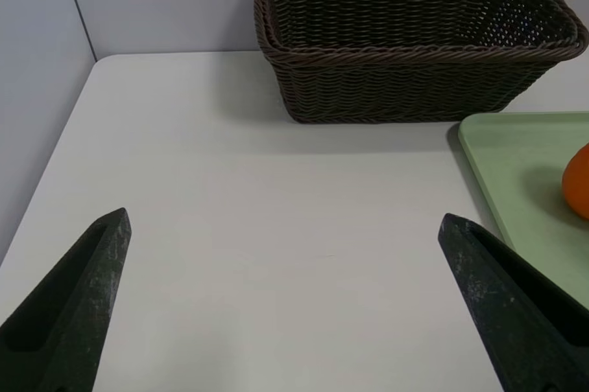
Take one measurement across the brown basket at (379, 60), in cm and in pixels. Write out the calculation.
True size ≈ 25.2 cm
Opposite edges: (269, 61), (560, 61)
Apparent size = 560 - 269 = 291 px
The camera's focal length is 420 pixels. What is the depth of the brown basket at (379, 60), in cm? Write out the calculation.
Distance from the camera = focal length * true size / apparent size = 420 * 25.2 / 291 = 36.4 cm
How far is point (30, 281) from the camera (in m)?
0.344
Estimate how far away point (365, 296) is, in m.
0.323
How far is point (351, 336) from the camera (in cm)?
30.3
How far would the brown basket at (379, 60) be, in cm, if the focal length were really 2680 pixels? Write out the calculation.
Distance from the camera = focal length * true size / apparent size = 2680 * 25.2 / 291 = 232.1 cm
